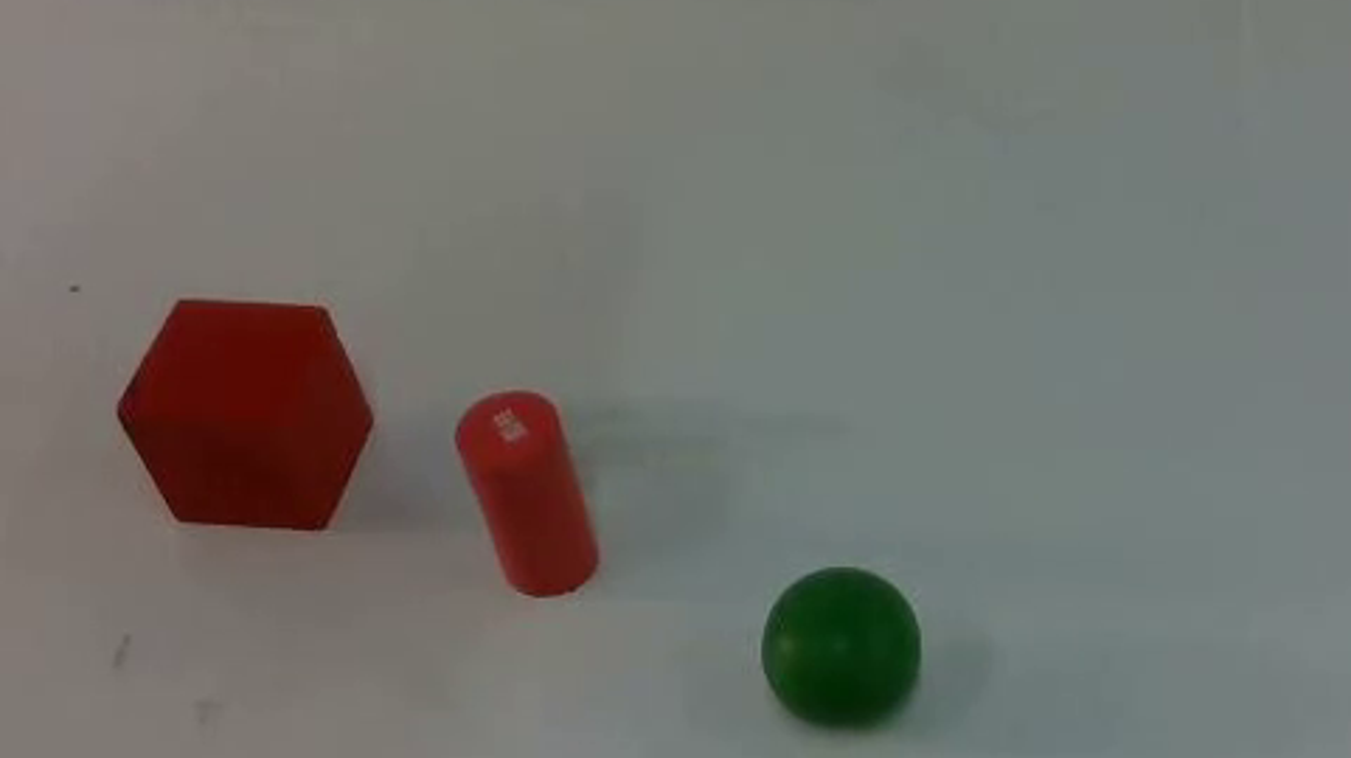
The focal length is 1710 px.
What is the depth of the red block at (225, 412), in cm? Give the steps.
Actual size ≈ 7.4 cm
Opposite edges: (119, 407), (368, 421)
Size in pixels = √((368 - 119)² + (421 - 407)²) = 249 px
Depth = focal length × actual size / size in pixels = 1710 × 7.4 / 249 = 50.8 cm
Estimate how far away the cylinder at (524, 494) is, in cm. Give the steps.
Actual size ≈ 2.8 cm
Opposite edges: (481, 509), (577, 477)
Size in pixels = √((577 - 481)² + (509 - 477)²) = 101 px
Depth = focal length × actual size / size in pixels = 1710 × 2.8 / 101 = 47.4 cm
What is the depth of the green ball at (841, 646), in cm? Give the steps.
Actual size ≈ 4.2 cm
Opposite edges: (841, 568), (841, 725)
Size in pixels = 725 - 568 = 157 px
Depth = focal length × actual size / size in pixels = 1710 × 4.2 / 157 = 45.7 cm
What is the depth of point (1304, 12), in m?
0.691
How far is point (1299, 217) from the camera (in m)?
0.608
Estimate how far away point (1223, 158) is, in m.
0.633
